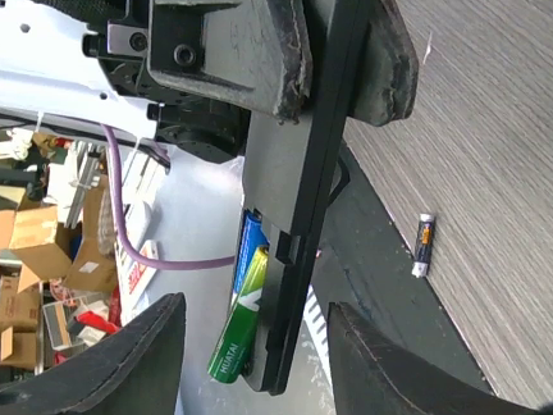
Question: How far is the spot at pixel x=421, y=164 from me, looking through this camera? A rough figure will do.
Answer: 362 mm.

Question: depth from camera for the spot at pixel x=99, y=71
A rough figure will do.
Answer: 322 mm.

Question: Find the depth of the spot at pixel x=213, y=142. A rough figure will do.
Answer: 419 mm.

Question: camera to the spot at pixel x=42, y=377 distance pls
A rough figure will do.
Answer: 81 mm.

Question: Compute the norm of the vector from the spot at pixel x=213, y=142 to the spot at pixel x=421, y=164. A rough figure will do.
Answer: 167 mm.

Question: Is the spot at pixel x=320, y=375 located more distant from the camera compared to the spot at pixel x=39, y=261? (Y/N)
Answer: N.

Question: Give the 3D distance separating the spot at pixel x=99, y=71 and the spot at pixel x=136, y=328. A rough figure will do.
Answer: 255 mm.

